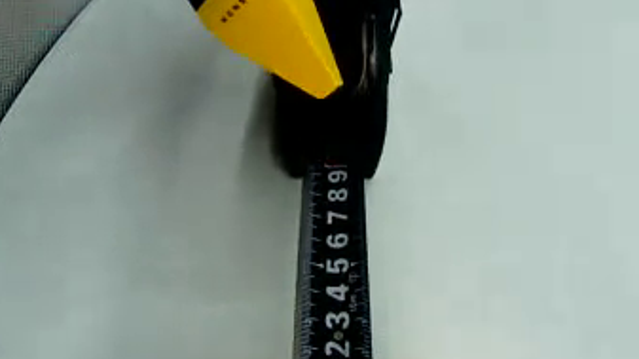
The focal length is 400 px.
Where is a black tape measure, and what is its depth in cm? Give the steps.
Position in the image: (332, 280)
Endpoints: (298, 289), (368, 289)
Span in the image = 368 - 298 = 70 px
Physical span ≈ 2.2 cm
Distance from the camera = focal length × physical span / span in the image = 400 × 2.2 / 70 = 12.6 cm
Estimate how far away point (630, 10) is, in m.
0.261
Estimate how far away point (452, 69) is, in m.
0.212
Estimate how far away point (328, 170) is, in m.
0.156
